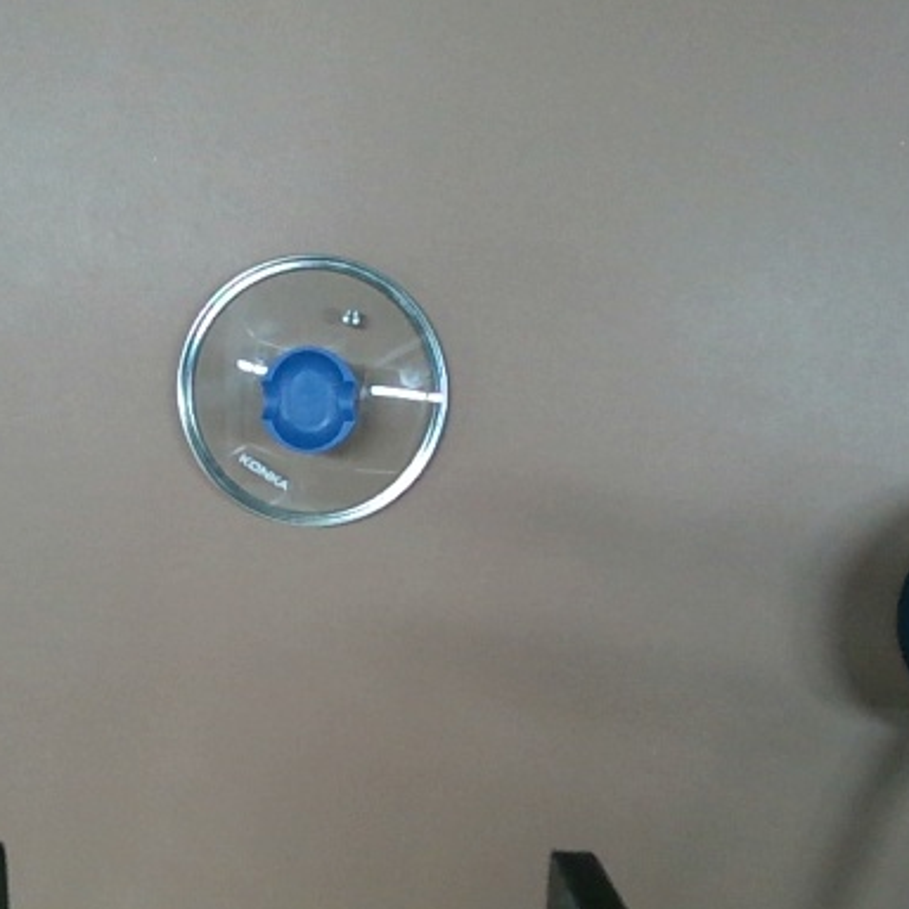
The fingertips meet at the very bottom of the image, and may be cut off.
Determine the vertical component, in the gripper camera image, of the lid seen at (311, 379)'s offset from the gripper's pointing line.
You need 5.2 in up.

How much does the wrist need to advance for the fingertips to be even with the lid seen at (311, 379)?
That'd be 14.9 in.

